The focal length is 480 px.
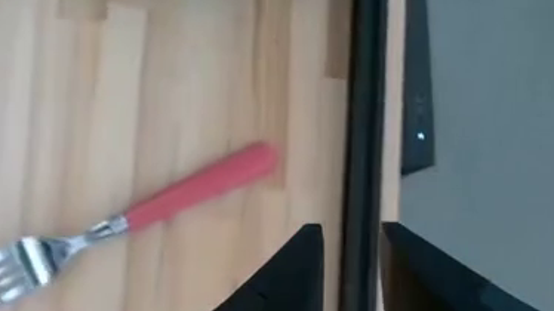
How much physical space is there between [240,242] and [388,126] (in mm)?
121

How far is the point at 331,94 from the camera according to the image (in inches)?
12.65

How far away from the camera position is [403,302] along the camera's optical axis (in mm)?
88

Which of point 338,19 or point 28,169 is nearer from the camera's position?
point 28,169

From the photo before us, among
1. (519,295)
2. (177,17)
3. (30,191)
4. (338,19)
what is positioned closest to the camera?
(30,191)

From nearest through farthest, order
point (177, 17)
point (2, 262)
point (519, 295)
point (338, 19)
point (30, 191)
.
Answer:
point (2, 262) < point (30, 191) < point (177, 17) < point (338, 19) < point (519, 295)

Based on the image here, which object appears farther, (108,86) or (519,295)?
(519,295)

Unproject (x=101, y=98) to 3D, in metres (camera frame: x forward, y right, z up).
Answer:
(0.289, -0.102, 0.033)

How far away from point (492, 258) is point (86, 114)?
1.26m

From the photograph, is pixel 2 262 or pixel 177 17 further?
pixel 177 17

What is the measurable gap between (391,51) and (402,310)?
10.16 inches

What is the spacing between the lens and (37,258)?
0.830 ft

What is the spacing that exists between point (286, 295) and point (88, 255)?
23.7 cm

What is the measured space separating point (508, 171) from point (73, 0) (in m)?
1.30

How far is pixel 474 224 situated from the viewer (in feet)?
4.20

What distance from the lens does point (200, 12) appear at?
30.7 centimetres

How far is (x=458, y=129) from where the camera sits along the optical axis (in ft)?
4.26

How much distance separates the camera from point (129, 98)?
29.2cm

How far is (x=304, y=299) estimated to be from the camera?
0.07 meters

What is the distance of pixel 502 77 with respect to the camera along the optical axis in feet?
4.42

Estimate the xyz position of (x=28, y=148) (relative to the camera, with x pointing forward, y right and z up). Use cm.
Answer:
(27.7, -13.8, 0.4)

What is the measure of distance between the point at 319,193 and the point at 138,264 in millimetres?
118

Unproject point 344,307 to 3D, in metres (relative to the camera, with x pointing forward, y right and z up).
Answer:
(0.300, 0.043, -0.096)
